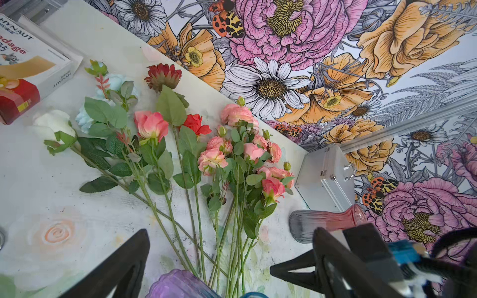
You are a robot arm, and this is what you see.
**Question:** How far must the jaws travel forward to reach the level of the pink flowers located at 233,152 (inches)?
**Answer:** 13.7 inches

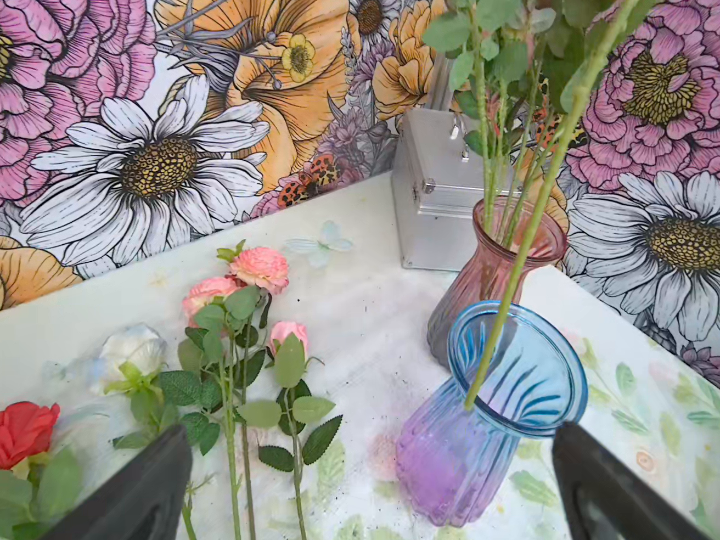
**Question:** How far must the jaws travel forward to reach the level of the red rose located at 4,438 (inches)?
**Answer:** 6.3 inches

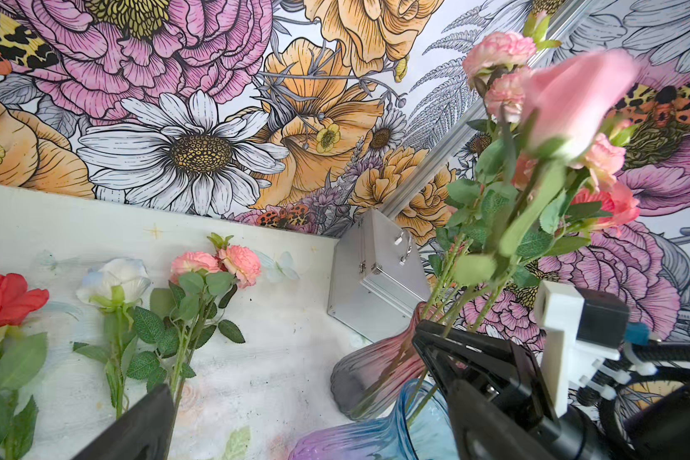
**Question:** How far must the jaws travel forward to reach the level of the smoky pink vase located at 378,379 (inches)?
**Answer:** 9.7 inches

